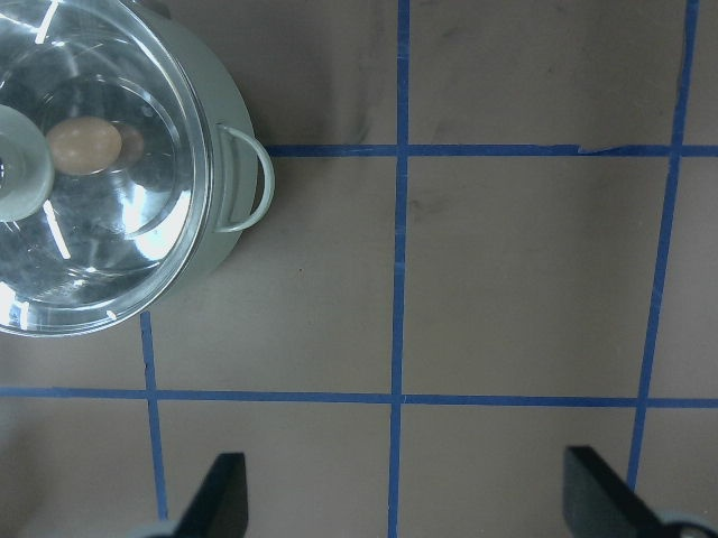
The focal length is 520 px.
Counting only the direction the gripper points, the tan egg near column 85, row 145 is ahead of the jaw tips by 0.251 meters.
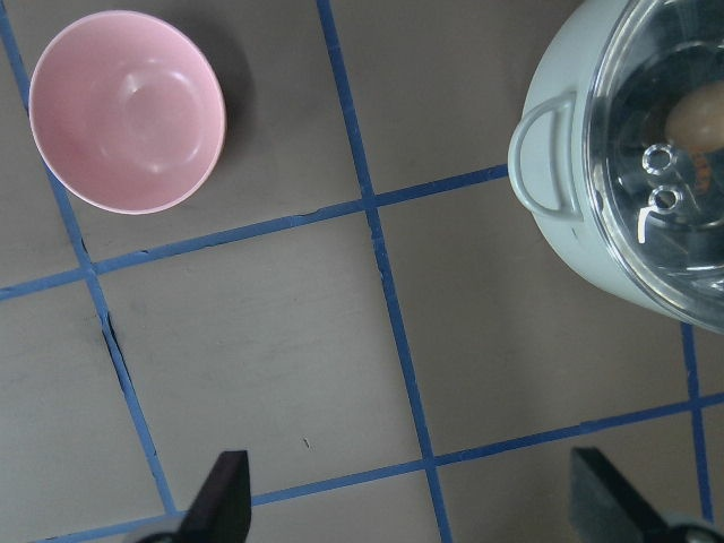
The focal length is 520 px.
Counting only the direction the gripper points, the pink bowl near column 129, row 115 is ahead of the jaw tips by 0.256 meters.
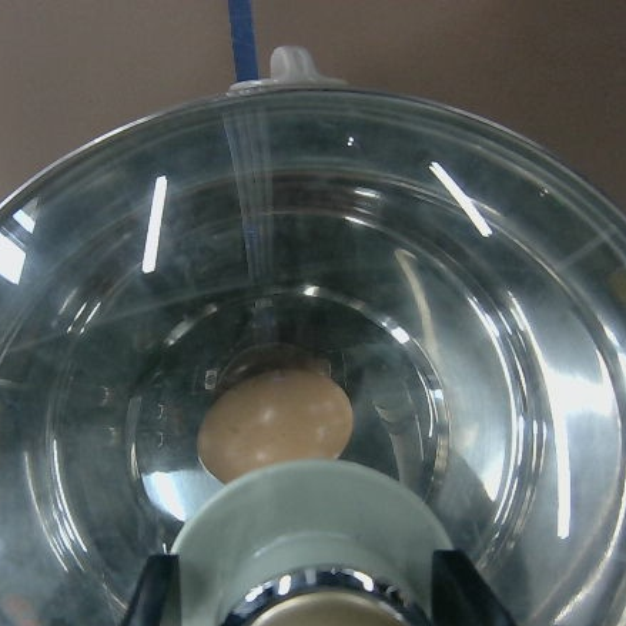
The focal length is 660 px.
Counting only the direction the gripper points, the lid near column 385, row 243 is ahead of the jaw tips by 0.085 meters.
